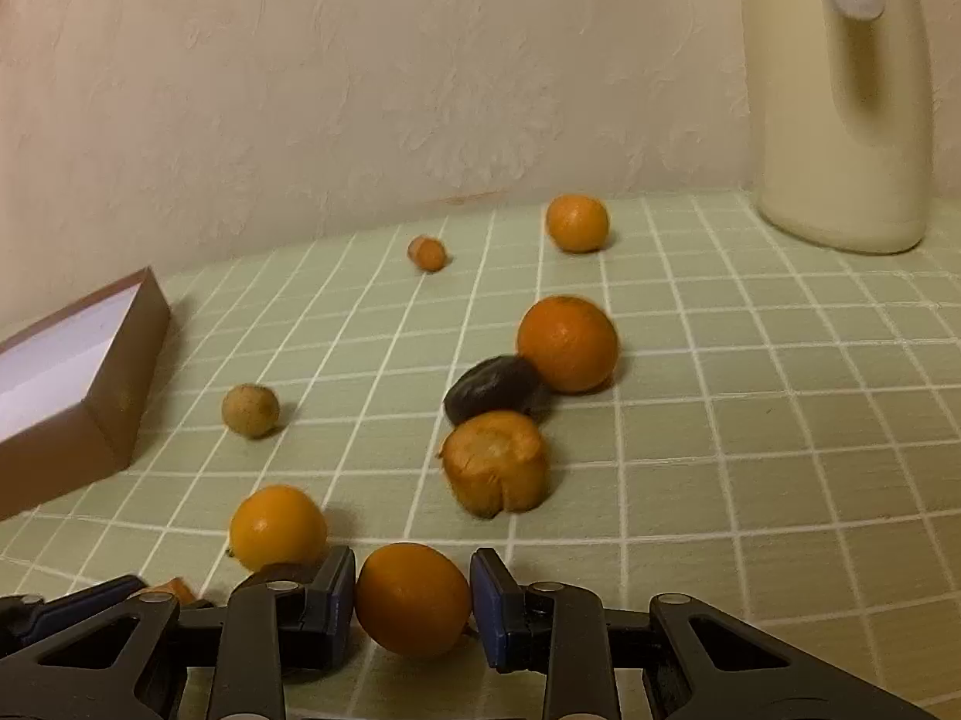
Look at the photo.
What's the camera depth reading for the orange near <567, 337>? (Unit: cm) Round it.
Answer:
Roughly 22 cm
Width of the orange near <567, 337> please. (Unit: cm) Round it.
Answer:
Roughly 4 cm
